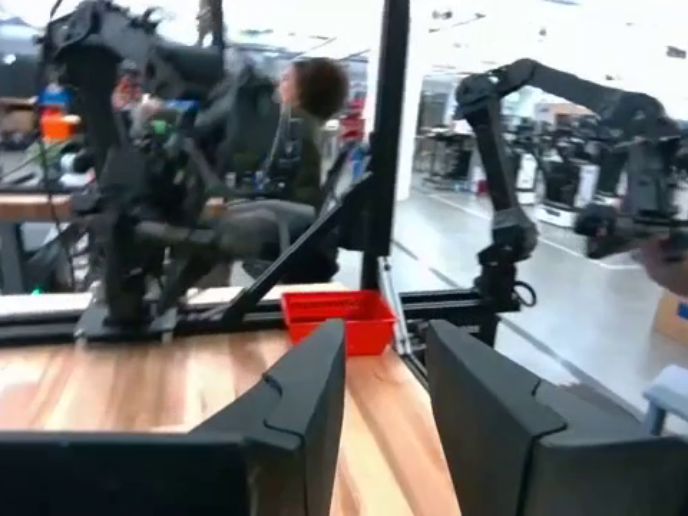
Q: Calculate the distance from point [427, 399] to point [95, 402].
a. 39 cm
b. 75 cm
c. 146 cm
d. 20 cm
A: a. 39 cm
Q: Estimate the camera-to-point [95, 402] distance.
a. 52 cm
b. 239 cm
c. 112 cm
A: a. 52 cm
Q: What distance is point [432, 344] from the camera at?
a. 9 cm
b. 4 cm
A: a. 9 cm
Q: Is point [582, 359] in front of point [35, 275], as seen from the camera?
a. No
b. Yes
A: a. No
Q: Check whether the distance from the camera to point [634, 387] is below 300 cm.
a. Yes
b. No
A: a. Yes
